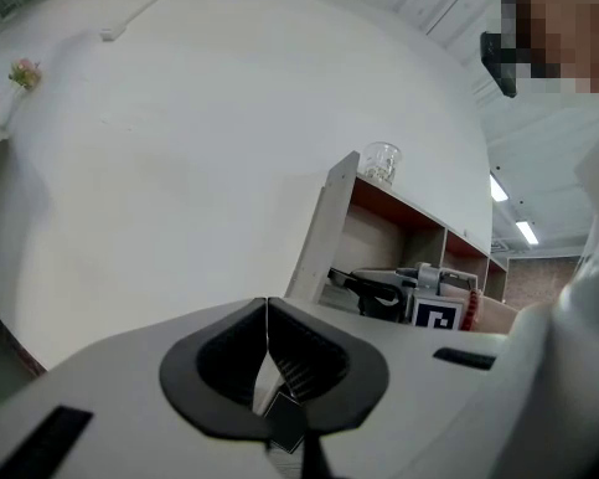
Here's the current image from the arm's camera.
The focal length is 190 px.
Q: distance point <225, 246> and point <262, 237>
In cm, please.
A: 9.0 cm.
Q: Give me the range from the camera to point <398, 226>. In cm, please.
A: 54.9 cm.
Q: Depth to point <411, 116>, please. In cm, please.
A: 61.6 cm.
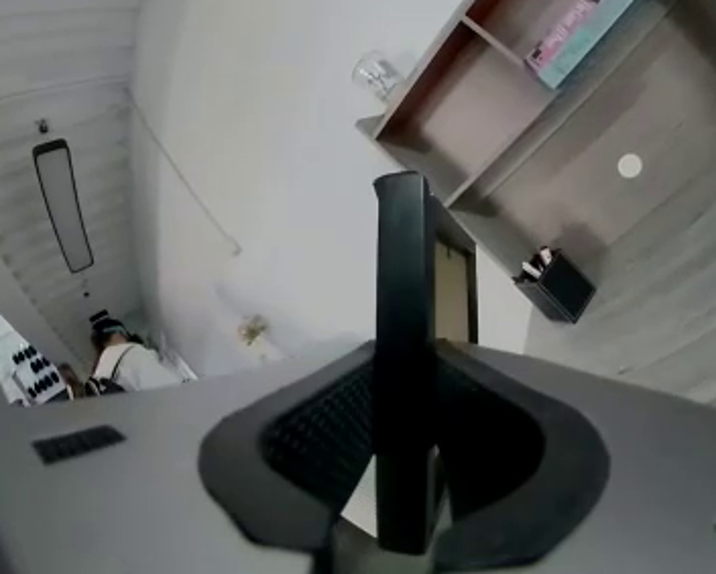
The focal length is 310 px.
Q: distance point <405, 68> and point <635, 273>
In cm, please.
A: 65.9 cm.
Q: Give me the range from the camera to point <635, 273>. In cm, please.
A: 42.7 cm.
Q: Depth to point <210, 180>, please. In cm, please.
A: 134.9 cm.
